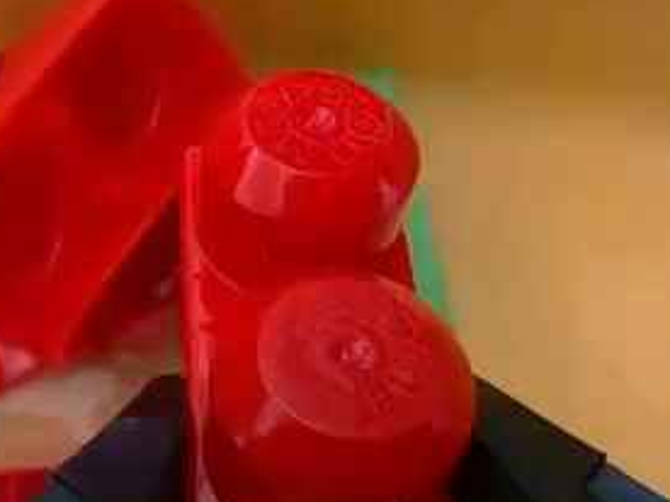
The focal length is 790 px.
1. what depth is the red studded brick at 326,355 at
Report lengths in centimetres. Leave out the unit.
7.5
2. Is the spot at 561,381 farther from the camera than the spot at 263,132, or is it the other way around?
spot at 561,381
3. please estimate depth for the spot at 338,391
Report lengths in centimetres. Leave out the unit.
7.3
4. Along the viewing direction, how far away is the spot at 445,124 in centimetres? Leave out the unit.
20.8
